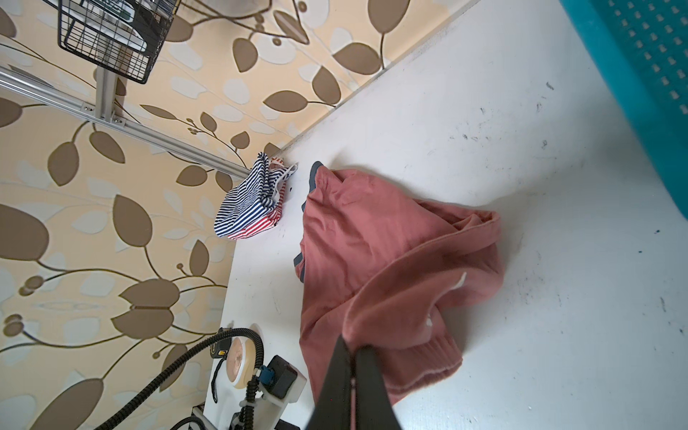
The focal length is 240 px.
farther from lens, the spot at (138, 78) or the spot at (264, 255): The spot at (264, 255).
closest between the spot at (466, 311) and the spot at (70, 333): The spot at (466, 311).
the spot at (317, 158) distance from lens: 591 mm.
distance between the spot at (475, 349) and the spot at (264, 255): 543 mm.
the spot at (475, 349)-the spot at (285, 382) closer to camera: The spot at (475, 349).
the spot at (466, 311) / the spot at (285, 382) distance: 236 mm.
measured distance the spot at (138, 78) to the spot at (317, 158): 340 mm.
